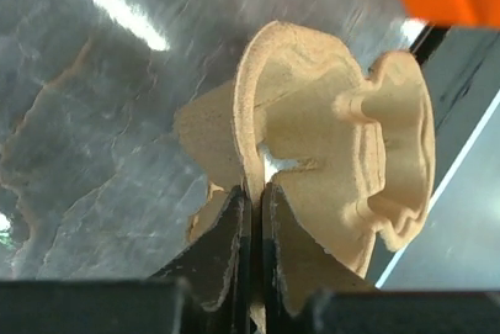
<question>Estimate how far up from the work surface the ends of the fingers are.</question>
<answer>The tips are 136 mm up.</answer>
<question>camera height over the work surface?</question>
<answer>It's 248 mm up.</answer>
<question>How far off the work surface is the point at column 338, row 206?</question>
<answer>It's 117 mm up.</answer>
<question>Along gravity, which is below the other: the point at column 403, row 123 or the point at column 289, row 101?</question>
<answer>It's the point at column 403, row 123.</answer>
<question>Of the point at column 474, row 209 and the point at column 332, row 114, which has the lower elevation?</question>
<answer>It's the point at column 474, row 209.</answer>
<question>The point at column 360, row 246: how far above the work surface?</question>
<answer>Its height is 126 mm.</answer>
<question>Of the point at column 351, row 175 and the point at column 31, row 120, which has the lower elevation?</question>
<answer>The point at column 31, row 120 is lower.</answer>
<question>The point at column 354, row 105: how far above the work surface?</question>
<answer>Its height is 111 mm.</answer>
